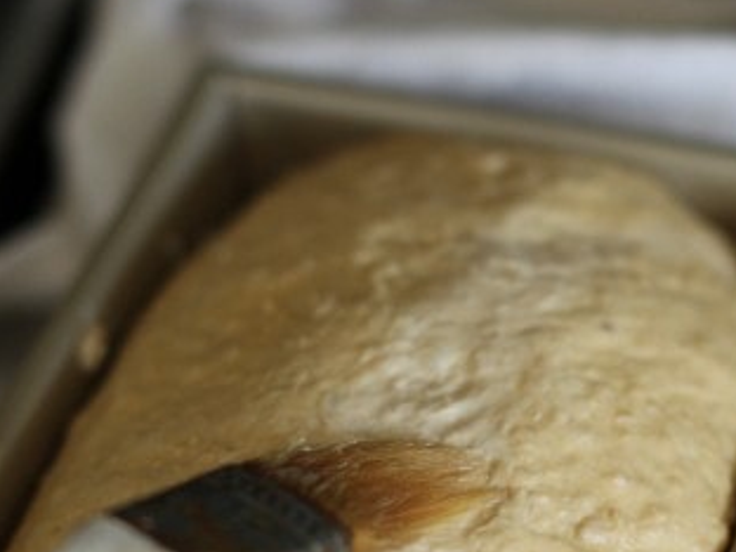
What's the front-to-back distance from the metal ferrule of brush near [244, 534] to the spot at pixel [298, 319], relative to the camera? Answer: It's 0.076 m farther away.
Could you estimate how far the brush bristles near [383, 487] is from the camera? Answer: About 0.396 m.
How much distance separates the camera from the bread dough loaf near [465, 364]? Answer: The bread dough loaf near [465, 364] sits about 0.434 m away.
Checking: how far is the bread dough loaf near [465, 364] from the metal ferrule of brush near [244, 534]? Answer: I get 0.072 m.
Give the depth of the spot at pixel [668, 357] relative to the camera. Answer: 0.446 m, roughly.
Report the depth value at the spot at pixel [472, 385]. Answer: Approximately 0.430 m.
Please compute the straight-line distance between the brush bristles near [383, 487] and the spot at pixel [298, 319]. Answer: I get 0.061 m.
